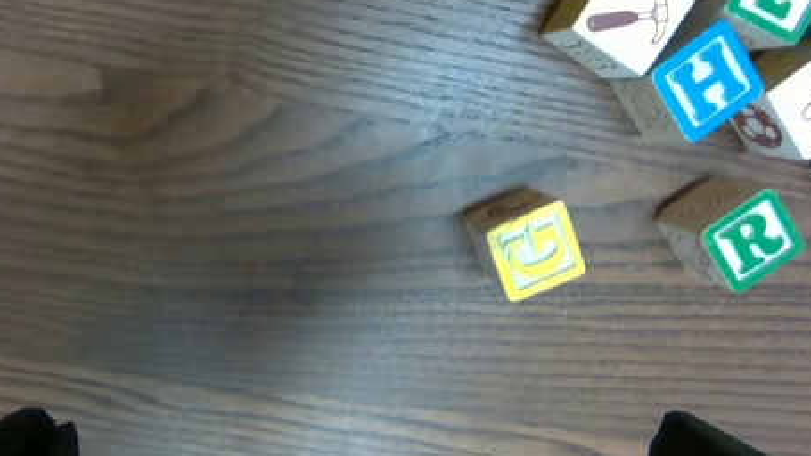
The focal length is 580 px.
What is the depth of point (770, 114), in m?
0.202
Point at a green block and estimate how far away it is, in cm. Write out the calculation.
Pixel: (753, 239)
Edges: (718, 264), (790, 216)
Span in the image = √((790 − 718)² + (264 − 216)²) = 87 px
True span ≈ 3.0 cm
Distance from the camera = focal length × true span / span in the image = 580 × 3.0 / 87 = 20.0 cm
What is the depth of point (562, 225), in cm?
20.5
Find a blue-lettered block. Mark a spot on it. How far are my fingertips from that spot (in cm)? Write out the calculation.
Where the fingertips would meet: pixel (334, 444), depth ≈ 9.5 cm
Blue-lettered block: pixel (701, 86), depth ≈ 19.4 cm
Forward = object depth − fingertip depth = 19.4 − 9.5 = 9.9 cm
Right of the fingertips ≈ 12.3 cm
Down from the fingertips ≈ -8.6 cm
Straight-line distance = √(forward² + right² + down²) = √(9.9² + 12.3² + (-8.6)²) = 18.0 cm
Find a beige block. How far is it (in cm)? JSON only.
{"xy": [617, 16], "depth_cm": 18.9}
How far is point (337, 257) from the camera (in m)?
0.237
